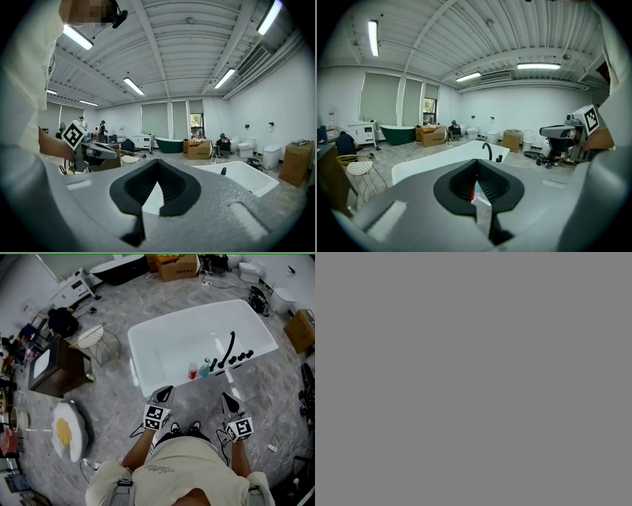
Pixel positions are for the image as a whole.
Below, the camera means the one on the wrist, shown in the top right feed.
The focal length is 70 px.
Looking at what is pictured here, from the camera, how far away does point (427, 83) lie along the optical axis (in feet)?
8.827

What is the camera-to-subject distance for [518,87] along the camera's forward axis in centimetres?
260.7

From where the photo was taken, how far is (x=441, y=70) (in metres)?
2.364

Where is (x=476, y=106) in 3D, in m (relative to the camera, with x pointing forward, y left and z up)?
(3.743, -0.040, 0.964)

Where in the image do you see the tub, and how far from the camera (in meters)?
(435, 162), 0.699 meters

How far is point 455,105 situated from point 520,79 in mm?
3349

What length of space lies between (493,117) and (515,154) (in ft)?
5.951

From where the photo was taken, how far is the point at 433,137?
7.088ft

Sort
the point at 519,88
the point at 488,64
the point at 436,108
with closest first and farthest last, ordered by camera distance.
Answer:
the point at 488,64 → the point at 519,88 → the point at 436,108

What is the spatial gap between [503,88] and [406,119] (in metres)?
4.215

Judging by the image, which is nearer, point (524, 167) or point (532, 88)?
point (524, 167)

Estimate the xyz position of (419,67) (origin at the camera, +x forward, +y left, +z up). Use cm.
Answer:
(190.9, 204.0, 212.9)

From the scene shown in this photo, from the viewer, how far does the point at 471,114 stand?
3909 mm

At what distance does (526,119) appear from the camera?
255.3 cm

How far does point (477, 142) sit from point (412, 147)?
1.992 m

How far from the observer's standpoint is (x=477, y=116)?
3.722 m

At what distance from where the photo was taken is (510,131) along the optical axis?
2508mm

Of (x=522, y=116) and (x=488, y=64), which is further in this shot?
(x=522, y=116)
